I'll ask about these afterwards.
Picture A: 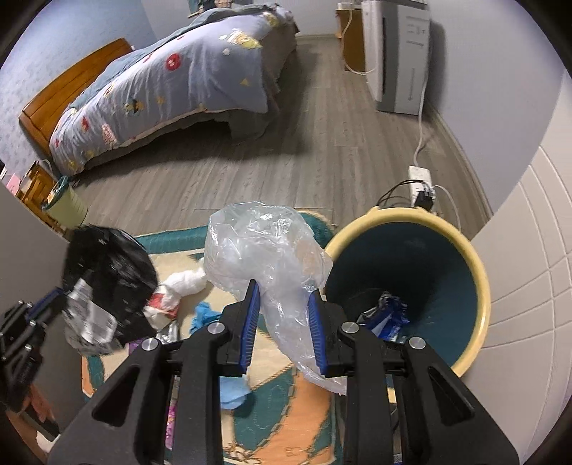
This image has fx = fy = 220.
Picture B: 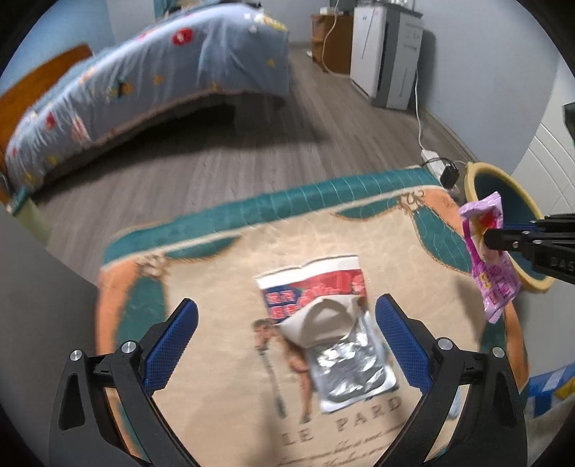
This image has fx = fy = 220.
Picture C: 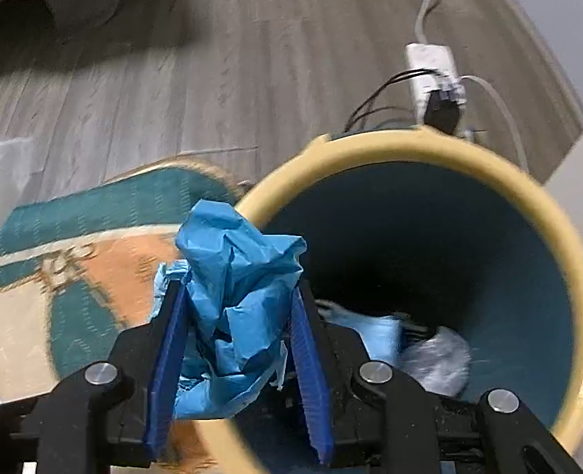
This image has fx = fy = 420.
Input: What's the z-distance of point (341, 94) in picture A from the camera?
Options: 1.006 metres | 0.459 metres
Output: 1.006 metres
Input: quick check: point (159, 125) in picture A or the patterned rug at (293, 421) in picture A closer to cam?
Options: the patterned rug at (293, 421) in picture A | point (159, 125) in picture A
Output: the patterned rug at (293, 421) in picture A
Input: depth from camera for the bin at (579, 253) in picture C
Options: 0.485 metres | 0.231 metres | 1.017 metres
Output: 0.231 metres
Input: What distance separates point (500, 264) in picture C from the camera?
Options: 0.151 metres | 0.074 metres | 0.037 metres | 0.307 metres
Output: 0.307 metres
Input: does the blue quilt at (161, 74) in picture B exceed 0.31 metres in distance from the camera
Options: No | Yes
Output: Yes
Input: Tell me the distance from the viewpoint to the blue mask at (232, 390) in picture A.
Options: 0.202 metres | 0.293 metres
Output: 0.202 metres
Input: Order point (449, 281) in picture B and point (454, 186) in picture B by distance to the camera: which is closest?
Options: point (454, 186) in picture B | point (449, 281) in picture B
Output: point (449, 281) in picture B
